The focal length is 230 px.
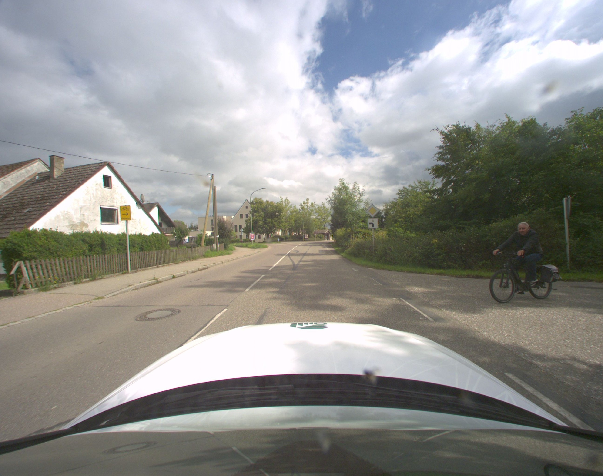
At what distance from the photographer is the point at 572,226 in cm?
957

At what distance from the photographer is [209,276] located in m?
9.41

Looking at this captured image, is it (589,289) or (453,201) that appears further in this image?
(453,201)

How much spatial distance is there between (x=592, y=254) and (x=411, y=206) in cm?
1501

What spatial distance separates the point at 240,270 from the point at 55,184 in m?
15.3

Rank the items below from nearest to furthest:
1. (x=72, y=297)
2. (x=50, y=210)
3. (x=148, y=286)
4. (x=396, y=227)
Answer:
(x=72, y=297)
(x=148, y=286)
(x=50, y=210)
(x=396, y=227)

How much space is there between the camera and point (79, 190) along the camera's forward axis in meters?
14.4

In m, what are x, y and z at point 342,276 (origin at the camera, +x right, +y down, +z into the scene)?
(1.43, 1.52, 8.81)

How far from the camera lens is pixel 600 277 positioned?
274 inches

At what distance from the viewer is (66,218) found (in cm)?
1364

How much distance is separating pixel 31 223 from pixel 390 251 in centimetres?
1917

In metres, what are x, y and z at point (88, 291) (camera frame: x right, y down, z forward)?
(-6.11, 1.53, 6.33)

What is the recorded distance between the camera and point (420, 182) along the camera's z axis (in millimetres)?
25239

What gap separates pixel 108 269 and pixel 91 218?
9.08 m

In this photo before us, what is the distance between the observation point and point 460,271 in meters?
8.99

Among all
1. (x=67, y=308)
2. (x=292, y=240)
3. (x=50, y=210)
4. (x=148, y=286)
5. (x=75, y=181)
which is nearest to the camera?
(x=67, y=308)

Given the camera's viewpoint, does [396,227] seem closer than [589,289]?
No

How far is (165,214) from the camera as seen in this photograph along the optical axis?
1802 inches

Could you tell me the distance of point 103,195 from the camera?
15.6m

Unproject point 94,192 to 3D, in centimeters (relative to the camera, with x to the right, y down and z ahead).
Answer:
(-1416, -292, 1511)

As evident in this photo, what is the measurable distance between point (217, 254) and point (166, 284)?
43.0ft

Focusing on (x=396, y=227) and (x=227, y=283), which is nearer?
(x=227, y=283)

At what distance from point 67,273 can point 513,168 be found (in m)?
20.5
